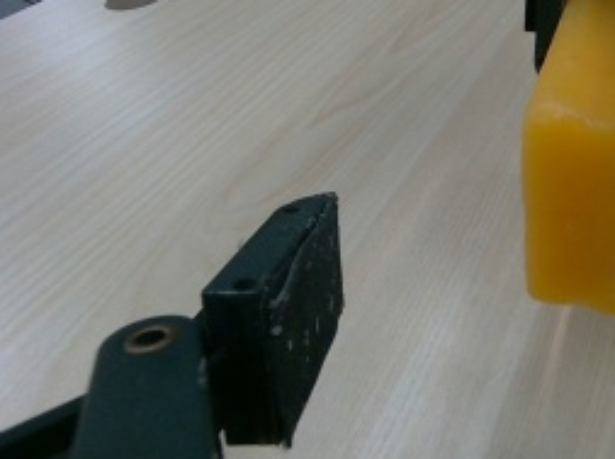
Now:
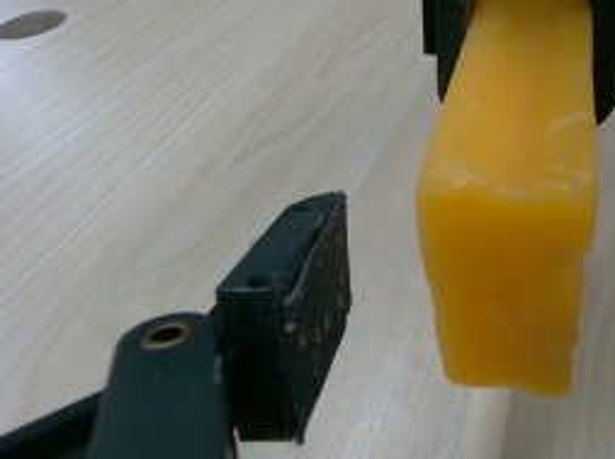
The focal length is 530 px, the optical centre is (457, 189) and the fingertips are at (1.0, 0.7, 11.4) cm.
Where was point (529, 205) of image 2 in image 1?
[610, 132]
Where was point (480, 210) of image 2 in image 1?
[571, 135]
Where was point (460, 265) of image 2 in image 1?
[550, 185]
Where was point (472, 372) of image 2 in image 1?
[551, 288]
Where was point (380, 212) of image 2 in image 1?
[445, 172]
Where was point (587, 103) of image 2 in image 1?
out of view
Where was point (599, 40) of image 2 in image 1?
out of view
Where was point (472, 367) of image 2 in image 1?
[551, 283]
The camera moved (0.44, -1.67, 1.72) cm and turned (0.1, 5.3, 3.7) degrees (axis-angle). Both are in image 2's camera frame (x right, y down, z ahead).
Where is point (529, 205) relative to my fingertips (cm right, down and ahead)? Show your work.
Match in image 1: (610, 132)
Lens distortion: small
Without the rotation = (610, 132) rotated by (-0.1, -5.3, -3.7) degrees = (554, 126)
Disparity in y = 126 - 205 = -79 px
Pixels from centre = 126 - 189 = -63 px
Depth = (focal length × move down - pixels from centre × move ahead) / disparity = (530 × (-1.67) - (-63) × 1.72) / (-79) = (-885.1 - (-108.36)) / (-79) = -776.74 / (-79) = 9.8 cm
Right of the camera = (x - centre x) × depth / focal length = (529 - 457) × 9.8 / 530 = 1.3 cm
Down from the camera = (y - centre y) × depth / focal length = (205 - 189) × 9.8 / 530 = 0.3 cm
Offset = (right, down, depth) - fingertips = (1.3, 0.3, 9.8) - (1.0, 0.7, 11.4) = (0.3, -0.4, -1.6) cm
Would the fingertips close on that exact spot? yes
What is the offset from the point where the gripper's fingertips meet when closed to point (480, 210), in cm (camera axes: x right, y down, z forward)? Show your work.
Match in image 1: (571, 135)
Lens distortion: small
Without the rotation = (571, 135) rotated by (-0.1, -5.3, -3.7) degrees = (517, 131)
Disparity in y = 131 - 210 = -79 px
Pixels from centre = 131 - 189 = -58 px
Depth = (focal length × move down - pixels from centre × move ahead) / disparity = (530 × (-1.67) - (-58) × 1.72) / (-79) = (-885.1 - (-99.76)) / (-79) = -785.34 / (-79) = 9.9 cm
Right of the camera = (x - centre x) × depth / focal length = (480 - 457) × 9.9 / 530 = 0.4 cm
Down from the camera = (y - centre y) × depth / focal length = (210 - 189) × 9.9 / 530 = 0.4 cm
Offset = (right, down, depth) - fingertips = (0.4, 0.4, 9.9) - (1.0, 0.7, 11.4) = (-0.6, -0.3, -1.5) cm
Would the fingertips close on that exact spot? yes
